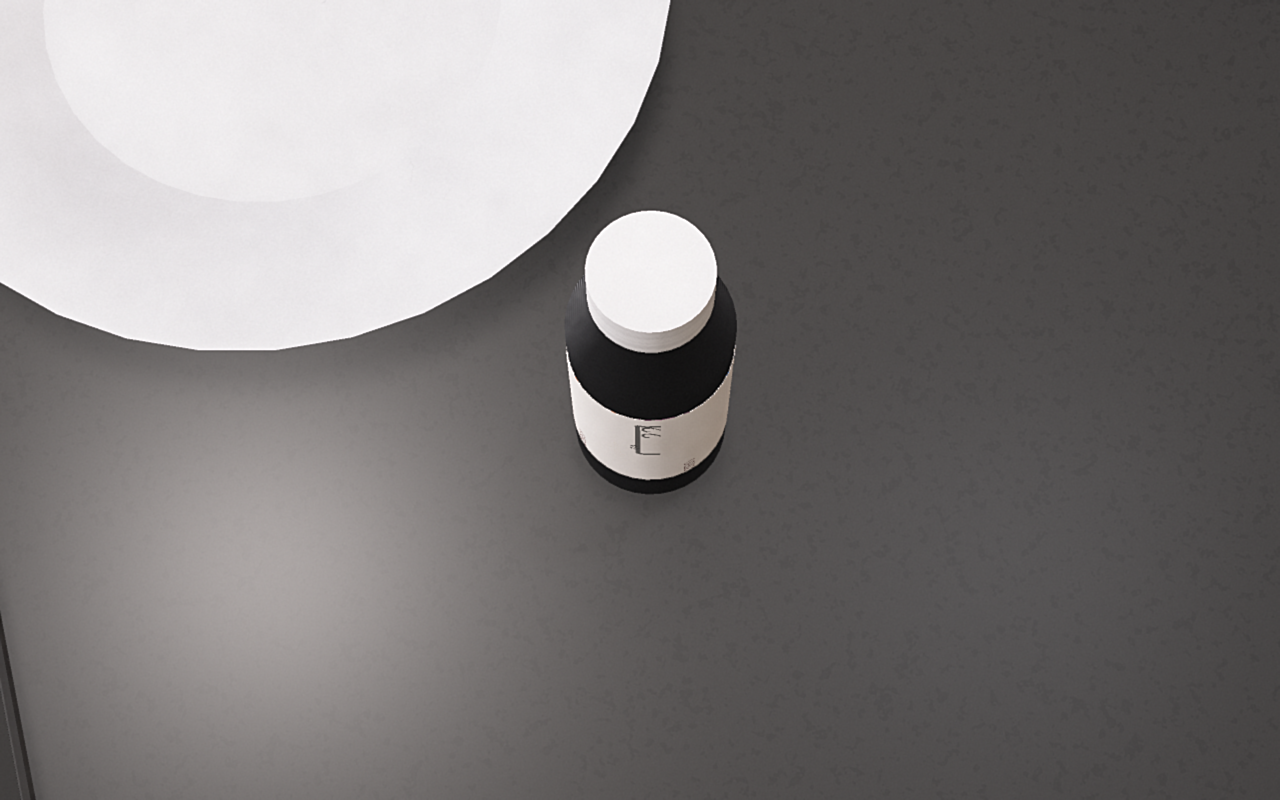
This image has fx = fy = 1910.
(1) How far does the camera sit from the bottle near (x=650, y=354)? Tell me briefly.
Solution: About 18 in.
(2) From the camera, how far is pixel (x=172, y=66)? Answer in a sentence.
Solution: That's 23 in.
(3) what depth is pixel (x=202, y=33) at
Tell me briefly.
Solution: Depth: 23 in.
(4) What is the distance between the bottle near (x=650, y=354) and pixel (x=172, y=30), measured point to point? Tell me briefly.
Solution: Just about 9 in.
